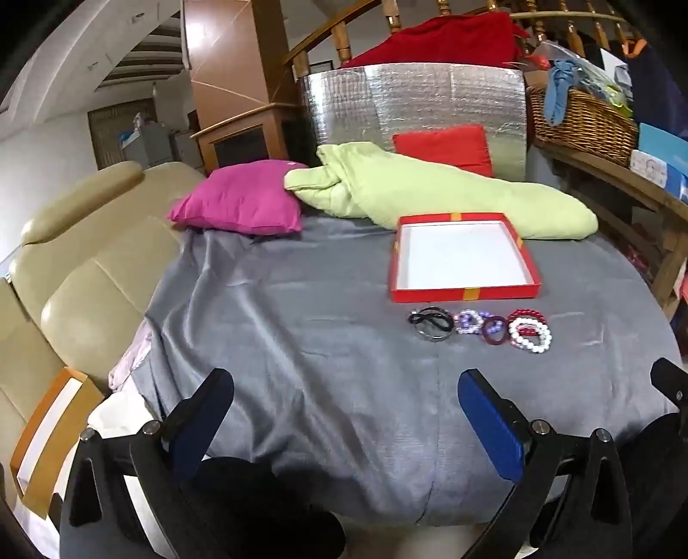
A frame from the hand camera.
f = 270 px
Measured from the camera, is the point at column 545, row 247 farther than the point at column 499, row 381? Format: JSON
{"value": true}

Please tell me the depth of the point at column 454, row 161 as seen from the camera. Measure in centimetres. Format: JSON
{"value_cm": 91.9}

Looking at this photo, is the point at column 348, row 263 or the point at column 545, row 346 farther from where the picture was taken? Format: JSON
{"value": "point at column 348, row 263"}

Estimate the distance from the camera to the point at column 193, row 409. Measure in centimetres. Format: JSON
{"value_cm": 7.6}

